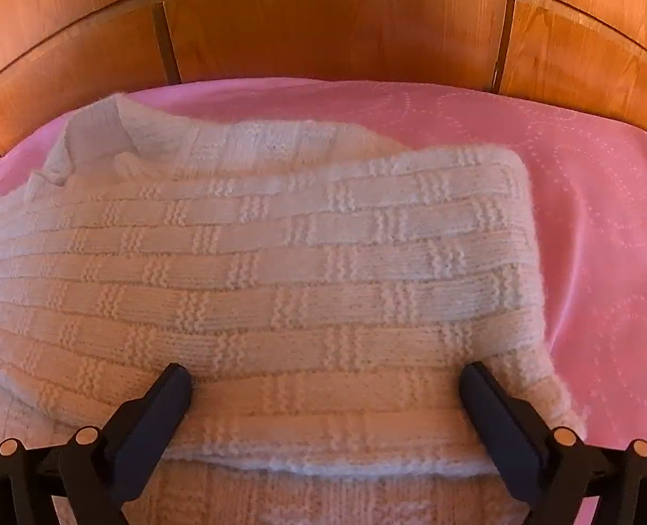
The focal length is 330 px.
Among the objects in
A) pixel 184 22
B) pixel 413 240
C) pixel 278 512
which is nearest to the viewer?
pixel 278 512

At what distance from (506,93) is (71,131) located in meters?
0.420

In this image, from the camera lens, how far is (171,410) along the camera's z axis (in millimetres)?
86

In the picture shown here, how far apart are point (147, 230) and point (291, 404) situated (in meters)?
0.105

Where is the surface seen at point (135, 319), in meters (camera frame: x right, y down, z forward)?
(-0.075, 0.022, 0.115)

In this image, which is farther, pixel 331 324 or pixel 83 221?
pixel 83 221

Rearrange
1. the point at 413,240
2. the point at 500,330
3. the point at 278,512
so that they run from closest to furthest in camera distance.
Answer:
1. the point at 278,512
2. the point at 500,330
3. the point at 413,240

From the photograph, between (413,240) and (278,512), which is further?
(413,240)

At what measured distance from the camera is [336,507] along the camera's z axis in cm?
7.7

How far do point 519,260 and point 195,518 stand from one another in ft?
0.469

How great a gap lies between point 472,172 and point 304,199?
75 millimetres

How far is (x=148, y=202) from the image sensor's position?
148 millimetres

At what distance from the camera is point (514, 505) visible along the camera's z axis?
7.0 cm

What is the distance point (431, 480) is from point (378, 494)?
0.017 metres

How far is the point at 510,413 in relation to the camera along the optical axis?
7.2 cm

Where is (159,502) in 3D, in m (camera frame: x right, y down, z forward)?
(-0.054, 0.078, 0.076)

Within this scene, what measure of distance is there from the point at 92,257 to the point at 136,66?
0.890ft

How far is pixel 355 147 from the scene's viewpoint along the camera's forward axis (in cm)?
16.3

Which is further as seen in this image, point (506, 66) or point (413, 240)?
point (506, 66)

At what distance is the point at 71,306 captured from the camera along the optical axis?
0.384 ft

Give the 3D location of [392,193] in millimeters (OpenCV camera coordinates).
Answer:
(29, -29, 136)

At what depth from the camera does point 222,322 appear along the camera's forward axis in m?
0.115

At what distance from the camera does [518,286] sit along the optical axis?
103mm
